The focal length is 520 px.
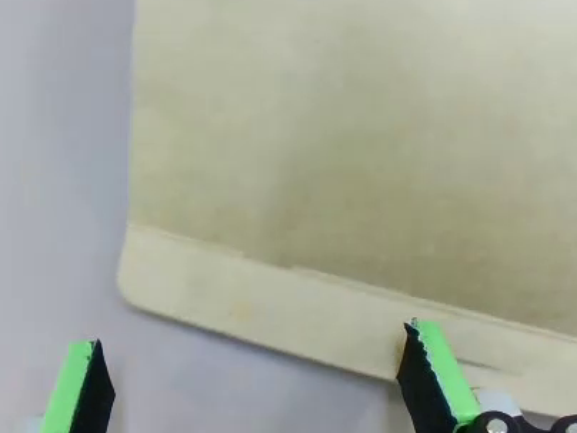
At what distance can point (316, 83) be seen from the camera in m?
0.138

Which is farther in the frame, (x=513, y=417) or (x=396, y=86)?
(x=396, y=86)

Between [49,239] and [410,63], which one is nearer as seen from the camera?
[410,63]

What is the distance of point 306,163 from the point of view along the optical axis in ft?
0.485

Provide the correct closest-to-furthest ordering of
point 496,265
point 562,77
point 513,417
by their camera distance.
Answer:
point 513,417
point 562,77
point 496,265

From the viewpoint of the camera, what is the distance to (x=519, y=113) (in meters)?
0.131

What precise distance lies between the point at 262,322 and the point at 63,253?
73 mm

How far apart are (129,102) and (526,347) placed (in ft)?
0.540

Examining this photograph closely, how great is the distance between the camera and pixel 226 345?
0.535 feet

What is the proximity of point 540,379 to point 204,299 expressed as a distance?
4.54 inches

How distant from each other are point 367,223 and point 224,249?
4.6 centimetres

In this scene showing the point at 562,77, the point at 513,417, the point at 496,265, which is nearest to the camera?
the point at 513,417

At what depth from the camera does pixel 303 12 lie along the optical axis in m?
0.132

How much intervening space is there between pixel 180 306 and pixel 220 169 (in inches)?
1.81

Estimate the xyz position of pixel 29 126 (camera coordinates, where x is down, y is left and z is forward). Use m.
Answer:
(-0.035, 0.099, 0.179)

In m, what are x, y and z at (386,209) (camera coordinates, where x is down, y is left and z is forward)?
(-0.002, -0.029, 0.149)

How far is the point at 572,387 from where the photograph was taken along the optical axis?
6.00 inches

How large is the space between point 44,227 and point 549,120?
0.166 meters

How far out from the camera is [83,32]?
0.625ft

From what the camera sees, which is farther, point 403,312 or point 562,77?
point 403,312

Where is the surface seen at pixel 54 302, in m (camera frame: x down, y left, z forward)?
(0.030, 0.079, 0.163)

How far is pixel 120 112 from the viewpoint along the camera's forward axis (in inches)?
7.16

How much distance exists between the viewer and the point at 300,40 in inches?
5.31
